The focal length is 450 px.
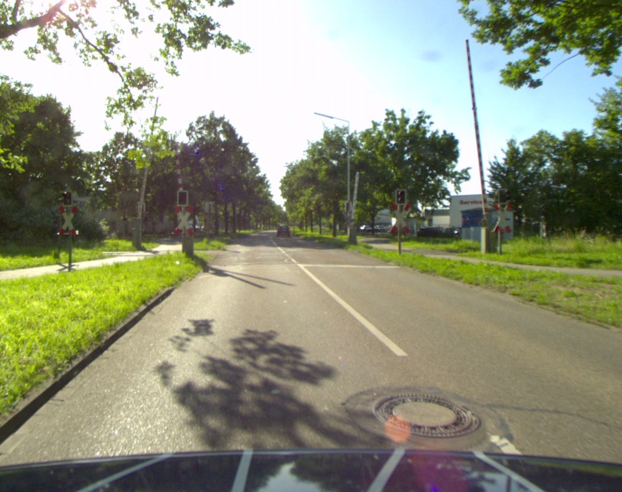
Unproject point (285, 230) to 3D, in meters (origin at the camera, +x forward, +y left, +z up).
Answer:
(55.53, 3.65, 2.01)

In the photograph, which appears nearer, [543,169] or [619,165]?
[619,165]

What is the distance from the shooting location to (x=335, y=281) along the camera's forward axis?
471 inches

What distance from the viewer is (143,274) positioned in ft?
42.0

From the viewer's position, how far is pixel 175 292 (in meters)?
10.4

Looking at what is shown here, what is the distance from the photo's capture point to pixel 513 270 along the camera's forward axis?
14768mm

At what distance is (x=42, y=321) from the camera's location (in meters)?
6.27

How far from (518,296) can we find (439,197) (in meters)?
41.1

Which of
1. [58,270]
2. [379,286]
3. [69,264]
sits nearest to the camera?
[379,286]

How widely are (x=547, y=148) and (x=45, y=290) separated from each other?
4177 cm

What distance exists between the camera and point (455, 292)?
10897 mm

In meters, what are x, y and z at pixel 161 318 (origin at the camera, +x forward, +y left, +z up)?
(7.69, 2.70, -1.29)

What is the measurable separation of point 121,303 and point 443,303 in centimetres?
623

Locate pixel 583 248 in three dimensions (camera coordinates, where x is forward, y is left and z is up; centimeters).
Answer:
(2208, -1190, -7)

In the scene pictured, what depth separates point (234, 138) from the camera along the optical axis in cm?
4709

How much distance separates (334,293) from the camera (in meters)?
9.92

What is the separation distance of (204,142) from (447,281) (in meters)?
38.3

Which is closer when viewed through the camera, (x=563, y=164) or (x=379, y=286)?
(x=379, y=286)

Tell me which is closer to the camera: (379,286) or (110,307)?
(110,307)

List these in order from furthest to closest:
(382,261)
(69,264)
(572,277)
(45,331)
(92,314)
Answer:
1. (382,261)
2. (69,264)
3. (572,277)
4. (92,314)
5. (45,331)

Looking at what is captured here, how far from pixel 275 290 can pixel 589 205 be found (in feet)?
110

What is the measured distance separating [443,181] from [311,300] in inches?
1661

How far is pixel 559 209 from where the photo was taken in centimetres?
3697
